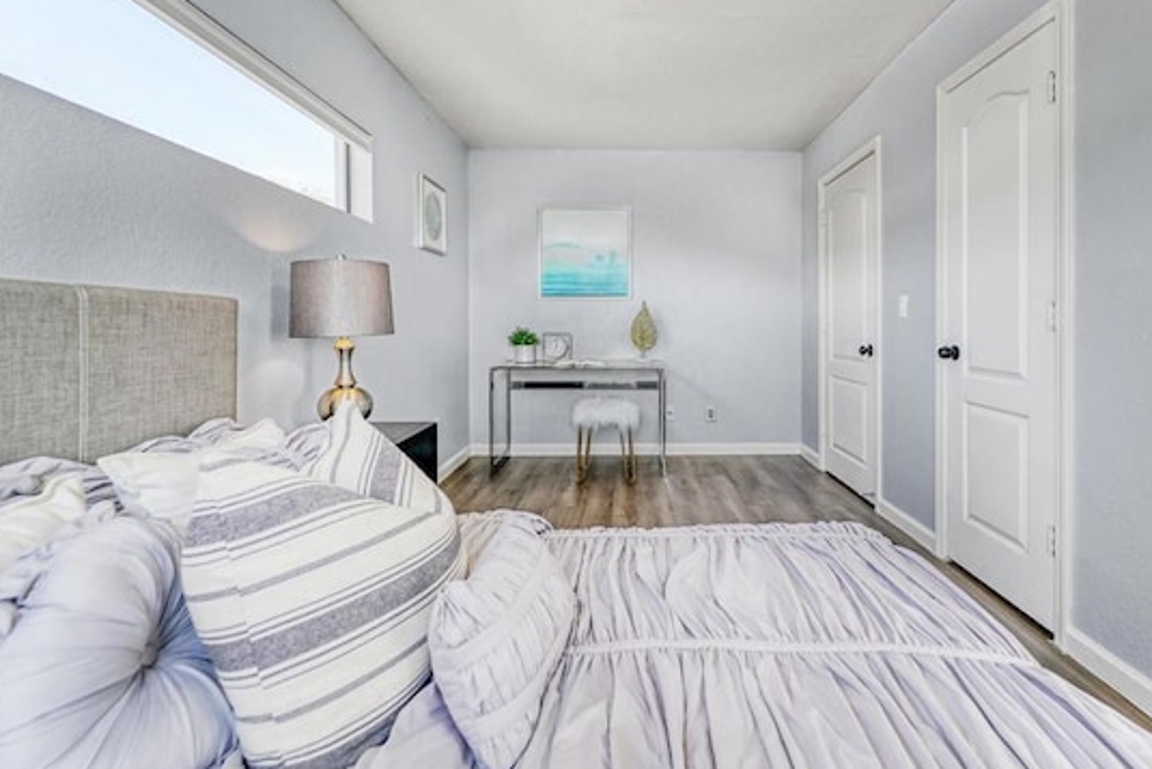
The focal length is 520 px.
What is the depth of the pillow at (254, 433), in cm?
120.5
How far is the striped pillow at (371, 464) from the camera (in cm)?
92.6
